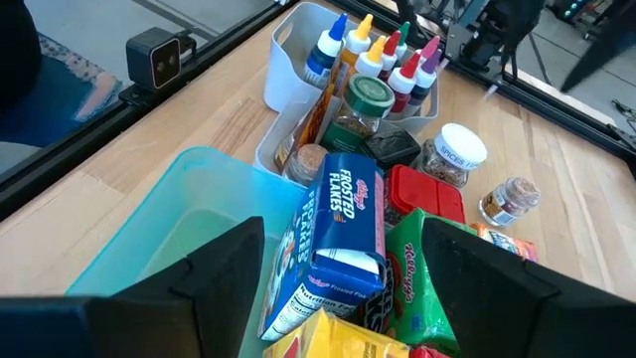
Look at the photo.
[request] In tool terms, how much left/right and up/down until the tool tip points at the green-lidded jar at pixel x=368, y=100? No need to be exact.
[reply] Right 3 centimeters / up 2 centimeters.
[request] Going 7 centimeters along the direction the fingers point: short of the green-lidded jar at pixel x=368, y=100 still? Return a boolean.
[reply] True
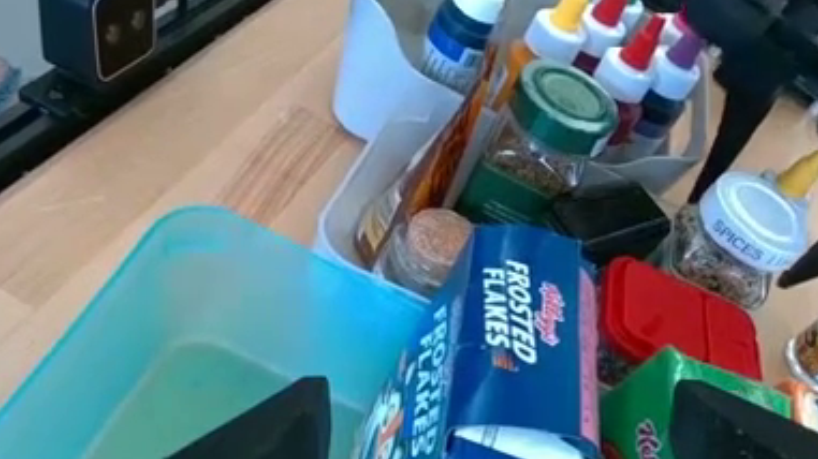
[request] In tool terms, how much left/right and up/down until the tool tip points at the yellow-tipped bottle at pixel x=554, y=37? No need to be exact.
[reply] Right 4 centimeters / up 5 centimeters.
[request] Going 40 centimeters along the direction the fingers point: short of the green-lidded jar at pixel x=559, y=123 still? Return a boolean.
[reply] False
